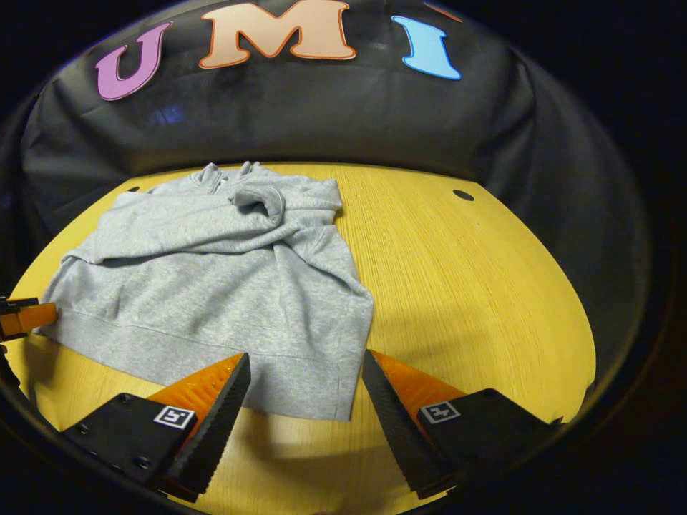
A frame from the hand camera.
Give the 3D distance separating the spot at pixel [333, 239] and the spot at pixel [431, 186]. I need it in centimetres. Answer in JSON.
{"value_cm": 38.6}

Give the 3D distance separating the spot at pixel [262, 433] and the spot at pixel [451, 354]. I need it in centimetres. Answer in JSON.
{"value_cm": 18.0}

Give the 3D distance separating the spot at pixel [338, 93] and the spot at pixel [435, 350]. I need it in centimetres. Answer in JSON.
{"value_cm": 60.8}

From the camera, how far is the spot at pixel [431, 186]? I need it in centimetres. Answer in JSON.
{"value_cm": 52.0}

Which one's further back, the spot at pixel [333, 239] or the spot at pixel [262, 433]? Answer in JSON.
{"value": "spot at pixel [333, 239]"}

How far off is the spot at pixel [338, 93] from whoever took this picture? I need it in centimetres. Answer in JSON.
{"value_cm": 42.7}

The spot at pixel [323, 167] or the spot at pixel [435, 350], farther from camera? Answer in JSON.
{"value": "spot at pixel [323, 167]"}

